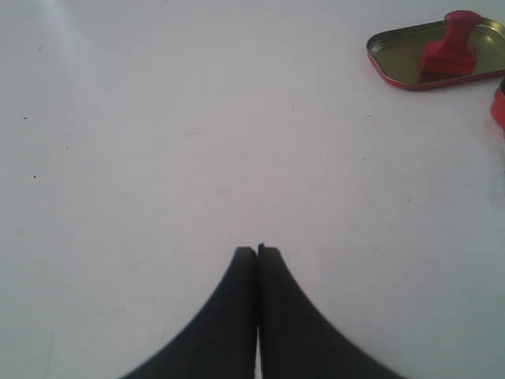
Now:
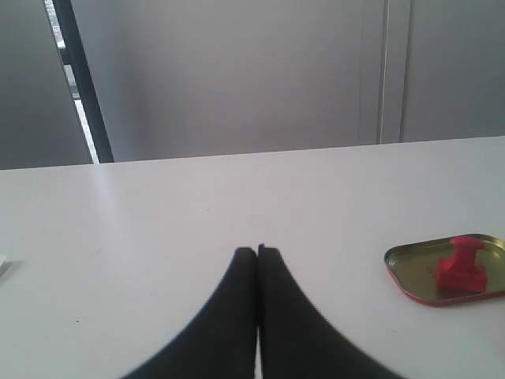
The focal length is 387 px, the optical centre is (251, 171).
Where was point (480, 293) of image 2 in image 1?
[465, 76]
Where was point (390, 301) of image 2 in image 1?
[368, 87]
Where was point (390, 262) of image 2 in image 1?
[374, 48]
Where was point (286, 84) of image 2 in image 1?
out of view
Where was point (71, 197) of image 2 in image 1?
out of view
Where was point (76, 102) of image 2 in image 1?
out of view
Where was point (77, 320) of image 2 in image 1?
[27, 113]
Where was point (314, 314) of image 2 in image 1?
on the gripper
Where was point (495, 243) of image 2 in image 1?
[491, 27]
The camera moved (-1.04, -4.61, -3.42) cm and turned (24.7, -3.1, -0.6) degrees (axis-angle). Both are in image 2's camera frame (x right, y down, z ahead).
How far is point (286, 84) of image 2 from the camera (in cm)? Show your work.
Match in image 1: out of view, so can't triangulate
Estimated depth ≈ 88.0 cm
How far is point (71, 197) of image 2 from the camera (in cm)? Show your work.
Match in image 1: out of view, so can't triangulate
Estimated depth ≈ 64.1 cm
